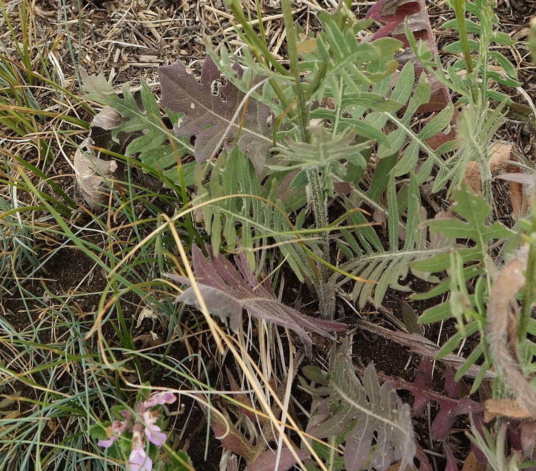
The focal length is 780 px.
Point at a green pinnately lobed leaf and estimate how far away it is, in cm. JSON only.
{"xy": [463, 273], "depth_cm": 34.6}
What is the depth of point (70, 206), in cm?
49.6
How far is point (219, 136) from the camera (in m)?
0.424
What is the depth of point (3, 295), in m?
0.482
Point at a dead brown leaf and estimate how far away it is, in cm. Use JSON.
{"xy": [497, 168], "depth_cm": 47.5}
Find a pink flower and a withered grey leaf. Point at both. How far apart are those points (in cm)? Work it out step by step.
Pink flower: at (159, 399), depth ≈ 38.6 cm
Withered grey leaf: at (244, 294), depth ≈ 37.6 cm
Offset in the image plane ≈ 6.7 cm
Depth offset = 38.6 − 37.6 = 1.0 cm
Total distance = √(offset in the image plane² + depth offset²) = √(6.7² + 1.0²) = 6.8 cm
